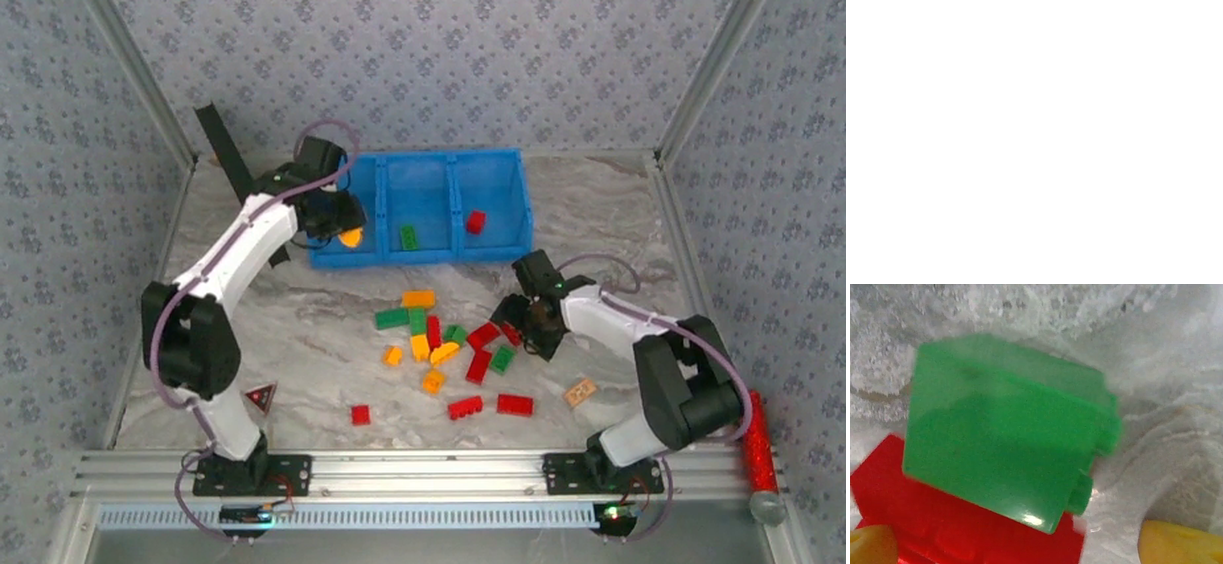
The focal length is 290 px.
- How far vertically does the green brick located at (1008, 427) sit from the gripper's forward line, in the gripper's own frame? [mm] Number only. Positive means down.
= -46
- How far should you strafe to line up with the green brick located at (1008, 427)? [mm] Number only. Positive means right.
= -3
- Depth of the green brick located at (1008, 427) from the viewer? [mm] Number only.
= 61
